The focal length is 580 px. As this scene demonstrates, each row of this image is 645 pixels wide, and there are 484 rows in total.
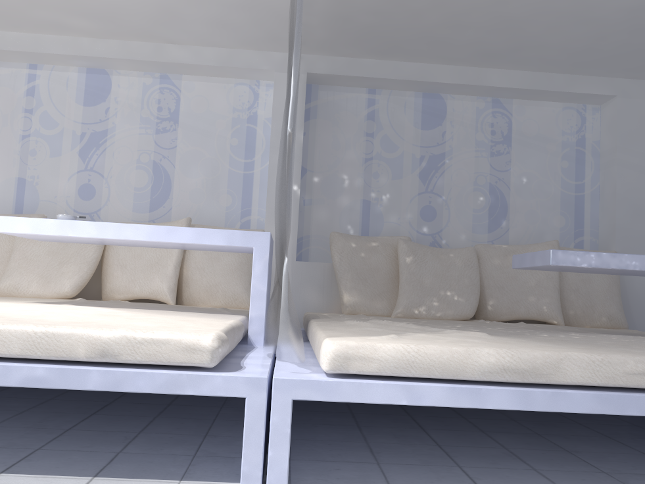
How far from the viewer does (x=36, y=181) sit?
3.69 m

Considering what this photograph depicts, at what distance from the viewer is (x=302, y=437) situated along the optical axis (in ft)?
6.85

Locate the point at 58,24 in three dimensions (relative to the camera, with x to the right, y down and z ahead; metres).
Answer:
(-1.55, -1.28, 3.41)

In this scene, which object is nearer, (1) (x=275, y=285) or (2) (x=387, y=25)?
(1) (x=275, y=285)

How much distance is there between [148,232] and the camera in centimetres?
230

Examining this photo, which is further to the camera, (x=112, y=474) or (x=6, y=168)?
(x=6, y=168)

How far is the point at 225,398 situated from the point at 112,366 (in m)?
1.30

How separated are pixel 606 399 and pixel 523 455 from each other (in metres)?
0.58

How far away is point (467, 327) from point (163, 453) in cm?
145

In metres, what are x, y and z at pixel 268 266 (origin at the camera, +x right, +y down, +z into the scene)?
(-0.21, 0.10, 2.32)

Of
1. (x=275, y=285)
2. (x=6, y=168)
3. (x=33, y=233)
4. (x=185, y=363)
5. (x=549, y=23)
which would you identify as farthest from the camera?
(x=6, y=168)

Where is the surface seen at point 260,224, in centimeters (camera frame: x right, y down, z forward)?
(-40, -11, 375)

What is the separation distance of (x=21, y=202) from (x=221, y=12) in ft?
5.76

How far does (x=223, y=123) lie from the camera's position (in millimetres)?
3795

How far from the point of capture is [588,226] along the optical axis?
3.88 m

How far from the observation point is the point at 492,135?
389 centimetres

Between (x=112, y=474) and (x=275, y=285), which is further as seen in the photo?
(x=275, y=285)

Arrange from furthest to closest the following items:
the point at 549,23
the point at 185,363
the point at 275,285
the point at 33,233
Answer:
the point at 549,23 > the point at 33,233 > the point at 275,285 > the point at 185,363

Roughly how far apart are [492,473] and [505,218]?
2.34m

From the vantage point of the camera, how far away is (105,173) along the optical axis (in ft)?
12.2

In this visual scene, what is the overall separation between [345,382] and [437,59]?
268 centimetres

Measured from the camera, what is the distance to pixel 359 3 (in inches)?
117

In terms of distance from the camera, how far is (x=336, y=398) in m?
1.50
